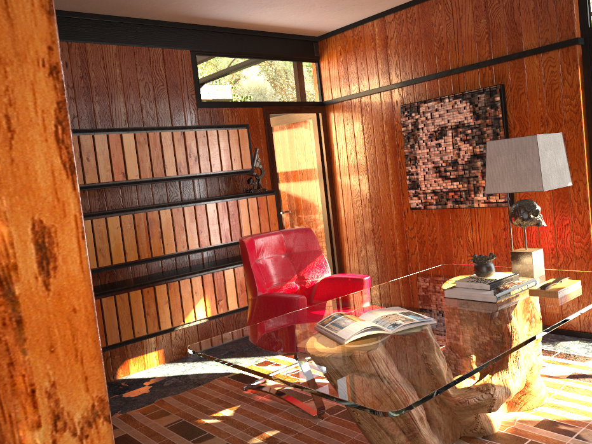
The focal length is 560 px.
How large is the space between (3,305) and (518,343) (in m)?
1.84

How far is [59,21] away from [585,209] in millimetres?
3720

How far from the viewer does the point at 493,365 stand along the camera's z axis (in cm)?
277

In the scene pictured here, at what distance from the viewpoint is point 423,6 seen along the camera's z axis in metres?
4.39

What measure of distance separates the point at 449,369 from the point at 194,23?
3578 millimetres

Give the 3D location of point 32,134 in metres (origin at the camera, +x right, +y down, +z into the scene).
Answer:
(-0.22, -0.07, 0.47)

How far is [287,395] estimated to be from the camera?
3242 mm

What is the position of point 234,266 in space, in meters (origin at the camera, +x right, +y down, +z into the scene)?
(-0.47, 0.35, 4.36)

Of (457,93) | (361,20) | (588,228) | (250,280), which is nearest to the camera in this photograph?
(250,280)

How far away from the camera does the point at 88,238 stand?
3.62 meters

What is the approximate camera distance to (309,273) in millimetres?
3630

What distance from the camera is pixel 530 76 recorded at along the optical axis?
3.82 metres

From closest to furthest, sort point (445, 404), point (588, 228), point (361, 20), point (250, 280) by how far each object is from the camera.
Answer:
point (445, 404), point (250, 280), point (588, 228), point (361, 20)

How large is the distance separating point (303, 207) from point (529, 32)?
2.66 meters

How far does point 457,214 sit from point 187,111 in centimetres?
227

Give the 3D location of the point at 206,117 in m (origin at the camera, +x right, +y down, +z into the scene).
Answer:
(-0.72, -0.84, 4.54)

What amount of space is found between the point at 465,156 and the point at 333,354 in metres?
2.64

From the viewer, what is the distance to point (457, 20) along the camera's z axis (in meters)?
4.18

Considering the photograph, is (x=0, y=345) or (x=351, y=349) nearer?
(x=0, y=345)

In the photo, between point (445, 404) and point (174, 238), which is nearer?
point (445, 404)

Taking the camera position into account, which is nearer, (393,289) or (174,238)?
(393,289)

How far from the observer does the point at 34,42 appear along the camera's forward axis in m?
0.47

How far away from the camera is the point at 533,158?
2722 mm
